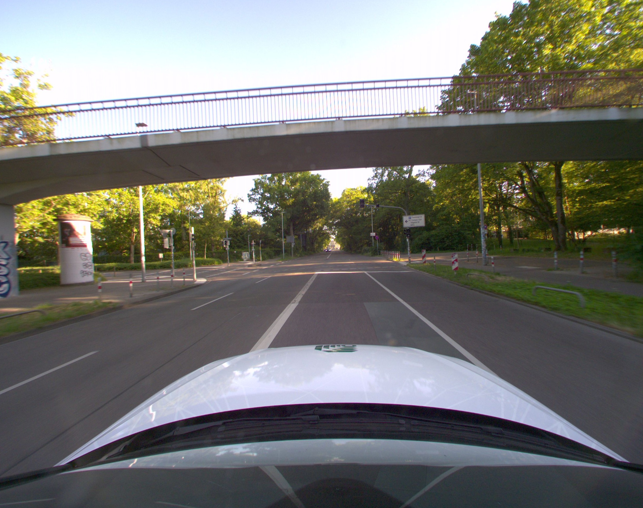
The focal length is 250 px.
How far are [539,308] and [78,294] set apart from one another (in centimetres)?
1688

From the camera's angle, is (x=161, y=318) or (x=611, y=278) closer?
(x=161, y=318)

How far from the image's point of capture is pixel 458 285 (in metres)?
9.77

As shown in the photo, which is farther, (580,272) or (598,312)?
(580,272)

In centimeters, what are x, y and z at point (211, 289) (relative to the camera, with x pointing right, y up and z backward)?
(-520, -166, -1241)

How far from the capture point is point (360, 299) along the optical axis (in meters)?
7.49

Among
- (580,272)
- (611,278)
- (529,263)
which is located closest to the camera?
(611,278)

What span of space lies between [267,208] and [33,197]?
158 feet

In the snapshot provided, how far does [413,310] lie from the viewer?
19.9ft

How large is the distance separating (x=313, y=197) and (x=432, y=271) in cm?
4048

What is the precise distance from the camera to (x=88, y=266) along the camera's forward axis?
624 inches

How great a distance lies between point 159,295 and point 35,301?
4215mm

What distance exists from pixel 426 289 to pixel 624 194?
18.5 metres

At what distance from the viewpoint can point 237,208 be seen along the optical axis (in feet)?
172

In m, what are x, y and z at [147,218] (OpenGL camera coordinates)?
(-24.70, 4.96, -37.35)

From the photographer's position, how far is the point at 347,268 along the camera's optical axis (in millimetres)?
19153

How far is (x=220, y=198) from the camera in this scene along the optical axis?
140ft

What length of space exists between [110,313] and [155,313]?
79.7 inches

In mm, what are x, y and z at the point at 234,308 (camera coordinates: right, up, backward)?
(-2407, -1495, -7242)

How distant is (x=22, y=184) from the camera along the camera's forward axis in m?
10.4

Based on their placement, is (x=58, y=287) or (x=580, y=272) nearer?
(x=580, y=272)

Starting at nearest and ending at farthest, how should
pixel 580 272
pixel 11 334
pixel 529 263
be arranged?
pixel 11 334 → pixel 580 272 → pixel 529 263

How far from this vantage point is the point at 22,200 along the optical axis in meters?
11.2
